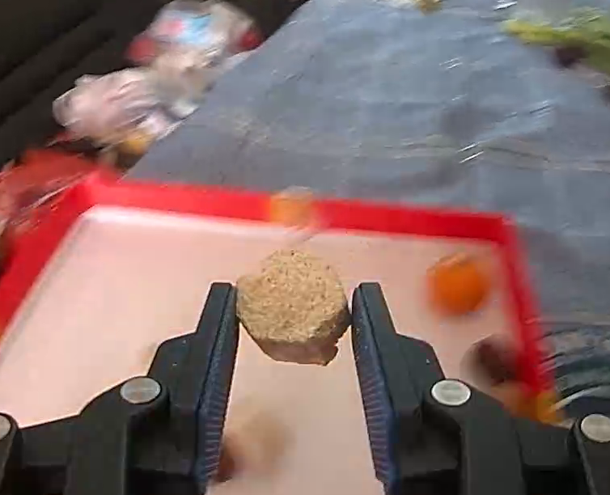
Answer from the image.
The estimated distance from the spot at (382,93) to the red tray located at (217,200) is 0.207 m.
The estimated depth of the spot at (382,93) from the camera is 0.415 m.
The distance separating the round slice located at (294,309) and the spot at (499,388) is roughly 0.128 m.
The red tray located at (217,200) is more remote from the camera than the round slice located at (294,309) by 0.166 m.
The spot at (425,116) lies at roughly 0.384 m from the camera.
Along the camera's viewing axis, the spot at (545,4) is 0.470 m out.
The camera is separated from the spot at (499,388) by 0.199 m.
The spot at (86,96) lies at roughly 0.817 m from the camera.
